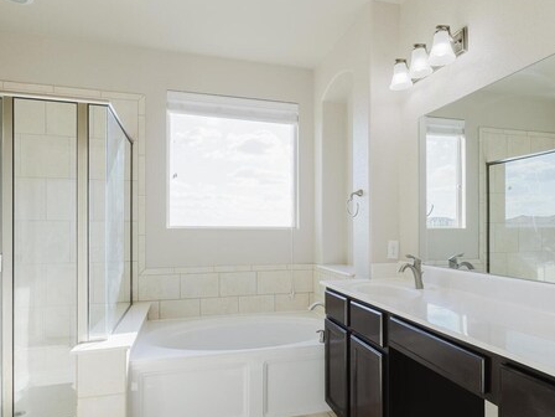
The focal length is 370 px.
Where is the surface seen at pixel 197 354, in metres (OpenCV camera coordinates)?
(-0.49, 0.90, 2.26)

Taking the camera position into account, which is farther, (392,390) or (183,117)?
(183,117)

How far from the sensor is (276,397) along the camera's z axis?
7.58 feet

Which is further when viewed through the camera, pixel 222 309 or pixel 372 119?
pixel 222 309

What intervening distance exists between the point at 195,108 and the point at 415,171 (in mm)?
1953

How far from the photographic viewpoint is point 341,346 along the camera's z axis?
2.07 meters

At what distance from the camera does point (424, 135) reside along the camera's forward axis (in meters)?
2.29

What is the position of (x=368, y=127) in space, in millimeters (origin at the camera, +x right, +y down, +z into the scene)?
(619, -542, 2506)

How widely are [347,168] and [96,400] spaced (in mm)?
2541

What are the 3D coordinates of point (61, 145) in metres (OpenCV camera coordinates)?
(-1.34, -0.38, 2.41)

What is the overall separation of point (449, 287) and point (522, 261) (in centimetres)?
47

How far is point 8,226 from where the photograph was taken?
2195 millimetres

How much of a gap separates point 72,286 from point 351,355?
5.64ft

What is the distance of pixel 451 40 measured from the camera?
198 cm

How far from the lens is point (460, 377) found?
3.74 ft

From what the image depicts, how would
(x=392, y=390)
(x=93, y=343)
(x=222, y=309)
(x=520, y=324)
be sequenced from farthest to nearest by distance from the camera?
(x=222, y=309), (x=93, y=343), (x=392, y=390), (x=520, y=324)

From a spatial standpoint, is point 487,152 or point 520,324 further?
point 487,152

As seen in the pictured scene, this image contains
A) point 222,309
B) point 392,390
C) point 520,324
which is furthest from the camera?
point 222,309

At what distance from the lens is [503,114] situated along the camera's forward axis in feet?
5.67

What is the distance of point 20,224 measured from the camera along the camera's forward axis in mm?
2290

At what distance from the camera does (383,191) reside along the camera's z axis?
2488 mm

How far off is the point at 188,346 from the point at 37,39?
2650 mm

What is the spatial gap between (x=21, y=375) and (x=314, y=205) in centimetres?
245
